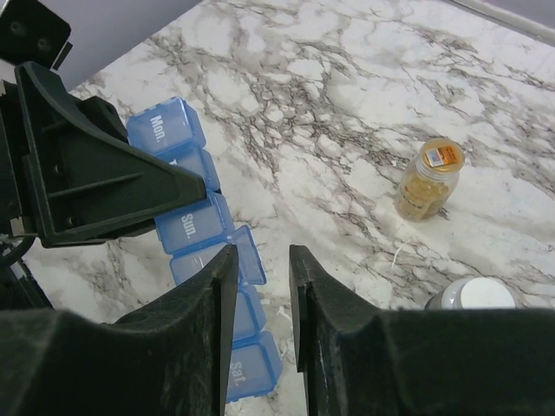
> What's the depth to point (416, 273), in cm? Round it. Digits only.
36
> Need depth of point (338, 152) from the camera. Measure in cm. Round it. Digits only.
43
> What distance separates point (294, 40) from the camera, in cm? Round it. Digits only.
53
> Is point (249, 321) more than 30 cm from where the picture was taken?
no
